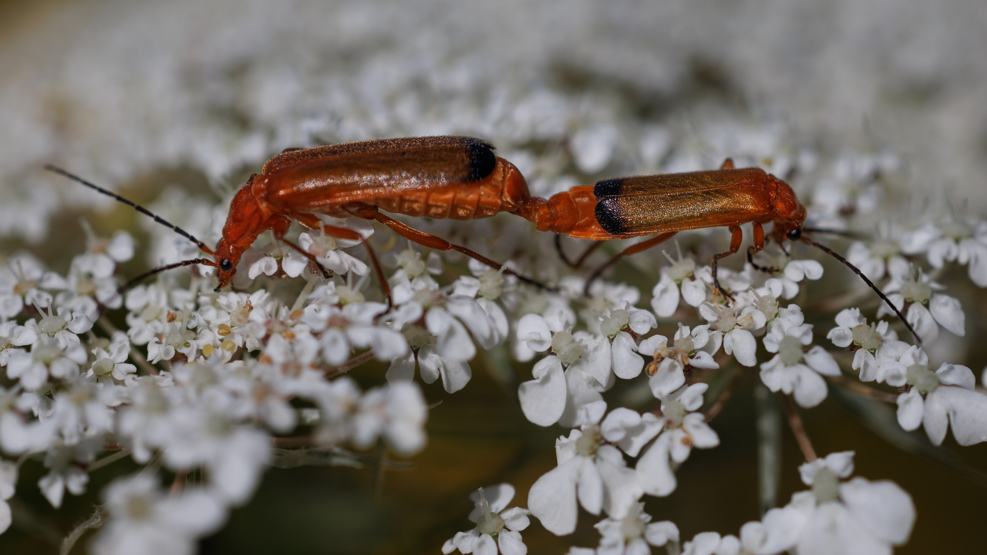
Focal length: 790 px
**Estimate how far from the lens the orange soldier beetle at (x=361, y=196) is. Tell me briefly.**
It's 24 mm away.

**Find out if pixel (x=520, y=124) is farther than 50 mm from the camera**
no

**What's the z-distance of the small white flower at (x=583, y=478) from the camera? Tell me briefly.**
Around 21 mm.

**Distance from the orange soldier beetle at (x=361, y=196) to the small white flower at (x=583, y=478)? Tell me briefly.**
About 11 mm, straight-line.

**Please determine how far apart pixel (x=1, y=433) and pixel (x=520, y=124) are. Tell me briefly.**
Close to 21 mm.

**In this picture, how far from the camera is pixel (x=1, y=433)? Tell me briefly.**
It's 20 mm away.

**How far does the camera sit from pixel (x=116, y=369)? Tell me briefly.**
Depth: 23 mm.

